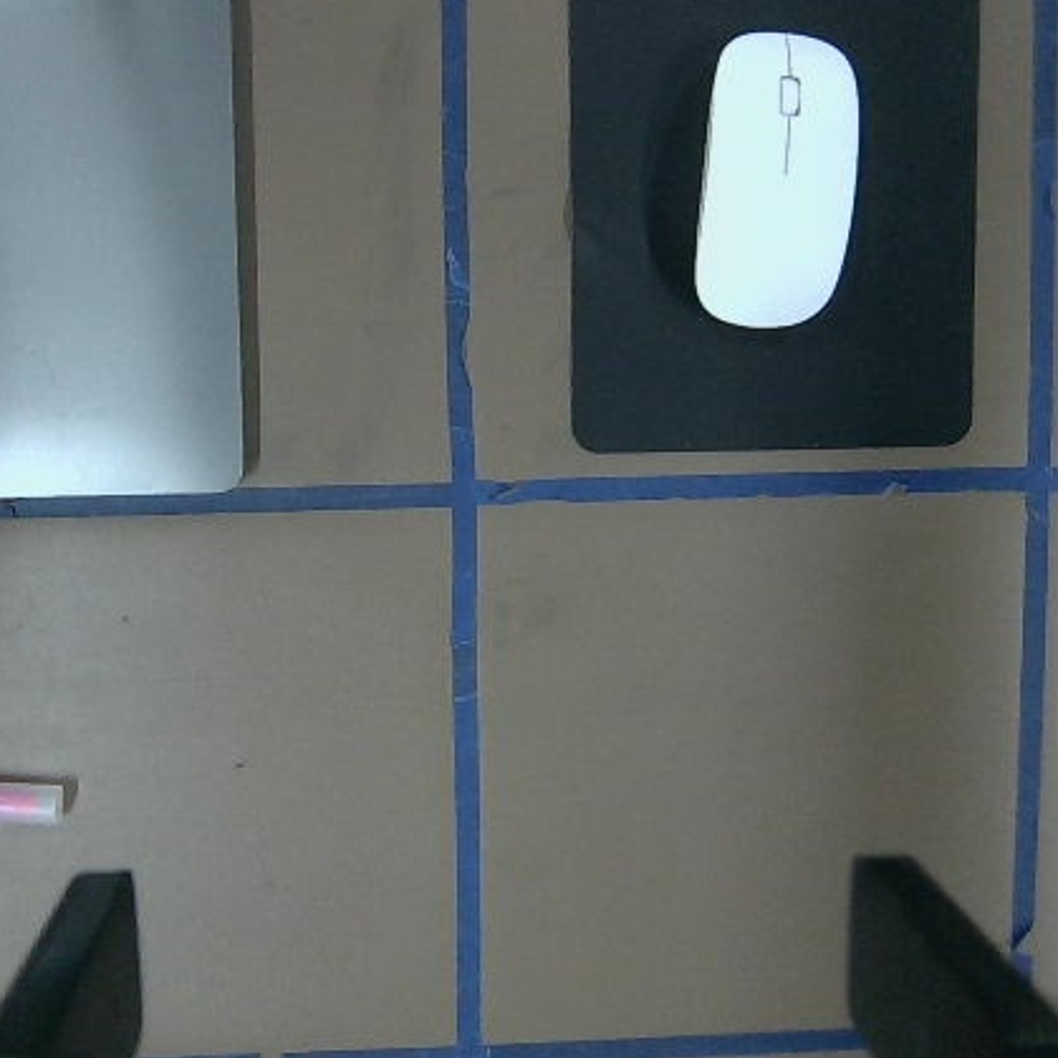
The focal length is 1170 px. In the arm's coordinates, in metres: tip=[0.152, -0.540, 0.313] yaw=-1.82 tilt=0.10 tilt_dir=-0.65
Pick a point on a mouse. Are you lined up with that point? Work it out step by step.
Mouse: pixel (784, 107)
Spot straight below the gripper: (403, 591)
Gap right in the picture: about 0.147 m
Gap up in the picture: about 0.185 m
Picture right, in the arm's axes = (cos(yaw), sin(yaw)) = (cos(-1.82), sin(-1.82)) = (-0.247, -0.969)
Picture up, in the arm's axes = (-sin(yaw), cos(yaw)) = (0.969, -0.247)
Move = gap right * picture right + gap up * picture up = 0.147 * (-0.247, -0.969) + 0.185 * (0.969, -0.247) = (0.143, -0.188) m
New position = tip + move = (0.152, -0.540) + (0.143, -0.188) = (0.295, -0.728) m
Distance to move = sqrt(0.143^2 + (-0.188)^2) = 0.236 m
Lined up (within 0.02 m)? 0.236 >= 0.02, so no
